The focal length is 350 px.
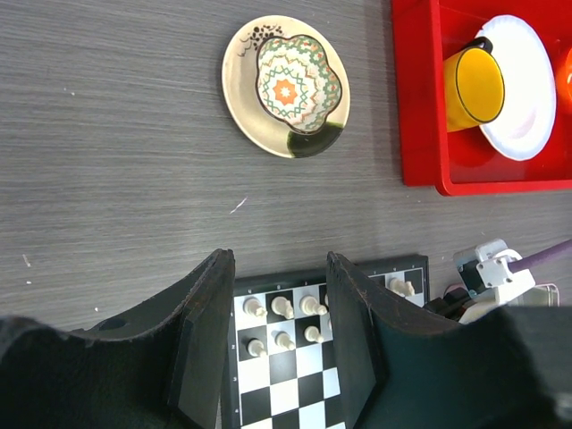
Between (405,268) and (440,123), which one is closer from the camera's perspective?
(440,123)

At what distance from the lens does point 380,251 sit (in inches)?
17.46

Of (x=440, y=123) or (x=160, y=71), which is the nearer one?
(x=160, y=71)

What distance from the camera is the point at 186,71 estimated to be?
13.35 inches

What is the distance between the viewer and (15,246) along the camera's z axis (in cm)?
27.7

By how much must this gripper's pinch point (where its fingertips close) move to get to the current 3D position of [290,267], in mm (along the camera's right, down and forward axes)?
(7, 38, 237)

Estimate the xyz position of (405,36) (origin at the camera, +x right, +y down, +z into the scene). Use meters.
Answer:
(0.146, -0.222, 0.429)

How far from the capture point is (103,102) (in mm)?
307

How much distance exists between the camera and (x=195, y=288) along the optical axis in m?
0.098

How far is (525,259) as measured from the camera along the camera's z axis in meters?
0.268

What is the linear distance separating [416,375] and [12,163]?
33.4 centimetres

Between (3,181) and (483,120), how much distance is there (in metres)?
0.477

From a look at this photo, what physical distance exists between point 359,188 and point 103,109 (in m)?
0.286

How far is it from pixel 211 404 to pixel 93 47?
32.2 cm

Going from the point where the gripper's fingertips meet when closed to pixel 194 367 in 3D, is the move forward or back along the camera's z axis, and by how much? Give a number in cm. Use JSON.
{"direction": "back", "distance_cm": 6.7}

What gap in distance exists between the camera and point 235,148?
1.182 ft

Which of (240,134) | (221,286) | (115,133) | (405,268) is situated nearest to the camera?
(221,286)

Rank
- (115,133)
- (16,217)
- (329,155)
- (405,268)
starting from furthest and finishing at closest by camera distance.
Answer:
1. (405,268)
2. (329,155)
3. (115,133)
4. (16,217)

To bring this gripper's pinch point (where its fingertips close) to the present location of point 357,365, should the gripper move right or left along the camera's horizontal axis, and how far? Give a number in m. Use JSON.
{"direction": "right", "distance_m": 0.021}

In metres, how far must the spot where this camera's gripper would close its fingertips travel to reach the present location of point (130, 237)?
0.215

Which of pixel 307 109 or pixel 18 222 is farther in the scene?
pixel 307 109

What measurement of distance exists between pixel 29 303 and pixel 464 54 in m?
0.491

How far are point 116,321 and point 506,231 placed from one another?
2.048 feet

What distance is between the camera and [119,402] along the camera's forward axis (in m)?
0.052

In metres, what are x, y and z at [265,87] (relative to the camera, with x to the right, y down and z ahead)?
(-0.022, -0.134, 0.362)

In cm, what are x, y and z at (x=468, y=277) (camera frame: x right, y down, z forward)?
(13.8, 4.6, 26.5)

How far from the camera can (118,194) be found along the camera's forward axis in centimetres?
31.1
